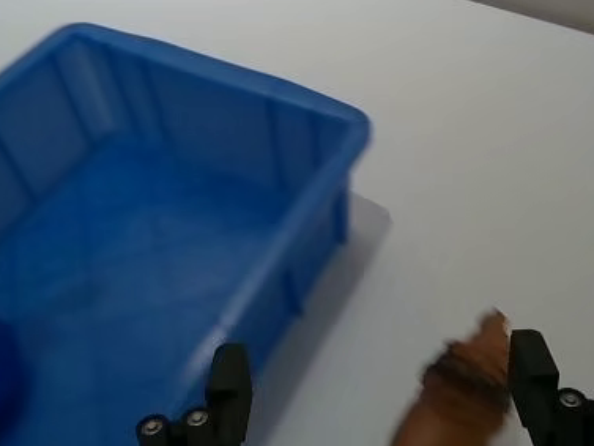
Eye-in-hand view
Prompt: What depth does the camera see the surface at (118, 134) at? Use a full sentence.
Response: The depth of the surface at (118, 134) is 37.6 cm.

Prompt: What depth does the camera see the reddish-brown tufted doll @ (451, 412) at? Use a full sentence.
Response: The depth of the reddish-brown tufted doll @ (451, 412) is 21.6 cm.

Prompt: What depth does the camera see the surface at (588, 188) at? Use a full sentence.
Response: The depth of the surface at (588, 188) is 34.1 cm.

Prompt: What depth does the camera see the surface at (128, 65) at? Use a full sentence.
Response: The depth of the surface at (128, 65) is 32.9 cm.

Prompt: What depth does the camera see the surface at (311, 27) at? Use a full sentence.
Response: The depth of the surface at (311, 27) is 44.7 cm.

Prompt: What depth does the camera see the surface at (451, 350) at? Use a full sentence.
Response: The depth of the surface at (451, 350) is 22.1 cm.

